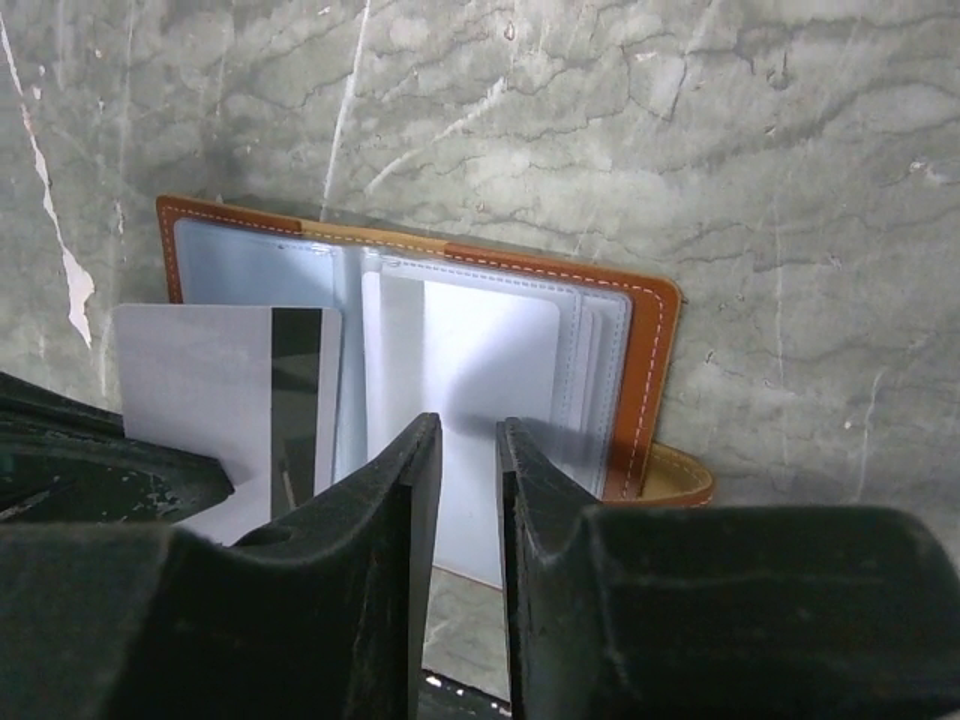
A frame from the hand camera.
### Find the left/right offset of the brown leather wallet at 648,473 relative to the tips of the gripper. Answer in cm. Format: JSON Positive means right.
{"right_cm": 4}

